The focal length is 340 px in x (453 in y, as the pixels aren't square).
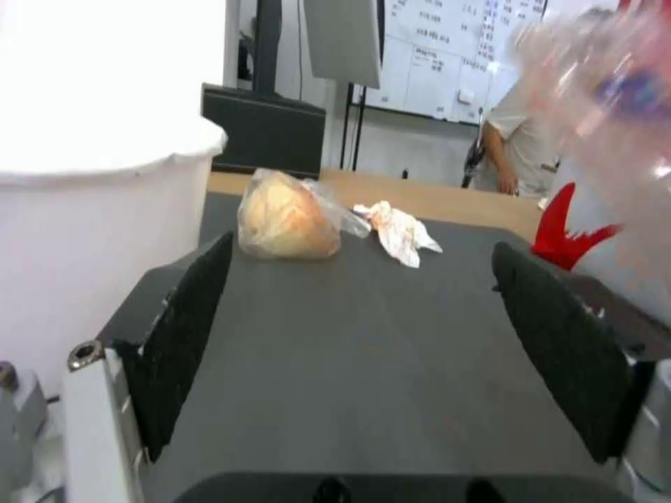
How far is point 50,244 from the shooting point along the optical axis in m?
0.130

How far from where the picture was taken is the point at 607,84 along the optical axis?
17.0 centimetres

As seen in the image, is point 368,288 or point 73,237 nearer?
point 73,237

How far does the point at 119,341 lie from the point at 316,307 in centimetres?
19.9

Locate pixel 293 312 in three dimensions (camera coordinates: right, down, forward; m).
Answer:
(-0.032, 0.034, 0.260)

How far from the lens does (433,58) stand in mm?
2976

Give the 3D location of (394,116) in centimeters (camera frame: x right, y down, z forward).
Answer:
(55.8, -97.4, 320.0)

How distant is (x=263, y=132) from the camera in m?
0.539

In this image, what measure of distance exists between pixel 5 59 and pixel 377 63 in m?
1.429

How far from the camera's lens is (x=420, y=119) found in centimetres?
327.0

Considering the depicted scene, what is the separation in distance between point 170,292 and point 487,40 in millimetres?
3569

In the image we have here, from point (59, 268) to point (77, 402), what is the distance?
0.318 feet

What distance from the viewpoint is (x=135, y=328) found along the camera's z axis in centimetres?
7.9

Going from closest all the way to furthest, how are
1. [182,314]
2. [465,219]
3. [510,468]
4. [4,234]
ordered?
1. [182,314]
2. [4,234]
3. [510,468]
4. [465,219]

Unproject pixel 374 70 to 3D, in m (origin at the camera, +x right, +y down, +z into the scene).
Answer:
(0.198, -0.691, 1.698)

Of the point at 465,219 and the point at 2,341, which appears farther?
the point at 465,219

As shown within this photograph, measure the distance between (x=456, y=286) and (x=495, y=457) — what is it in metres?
0.179

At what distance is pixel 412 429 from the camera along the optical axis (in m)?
0.190

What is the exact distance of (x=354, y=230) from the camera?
0.366m

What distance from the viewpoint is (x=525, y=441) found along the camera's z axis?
19.5 centimetres

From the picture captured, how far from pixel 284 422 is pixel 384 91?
3.022 m

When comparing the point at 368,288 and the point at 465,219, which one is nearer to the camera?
the point at 368,288

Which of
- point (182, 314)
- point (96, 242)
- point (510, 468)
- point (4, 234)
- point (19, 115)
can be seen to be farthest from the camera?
point (19, 115)
